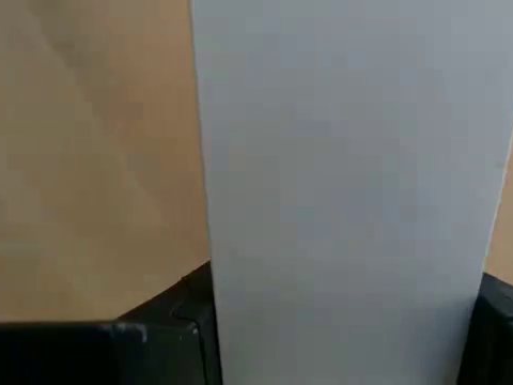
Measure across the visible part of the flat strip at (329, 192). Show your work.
Physical size: about 4.8 cm
Edges: (207, 192), (500, 192)
Size in pixels = 500 - 207 = 293 px
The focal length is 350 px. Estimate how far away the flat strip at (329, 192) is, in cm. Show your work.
Distance from the camera = focal length * physical size / size in pixels = 350 * 4.8 / 293 = 5.7 cm
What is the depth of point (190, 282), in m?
0.07
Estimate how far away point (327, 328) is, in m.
0.07
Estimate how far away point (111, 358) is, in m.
0.03
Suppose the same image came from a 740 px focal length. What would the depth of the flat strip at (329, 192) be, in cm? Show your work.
Distance from the camera = focal length * physical size / size in pixels = 740 * 4.8 / 293 = 12.1 cm
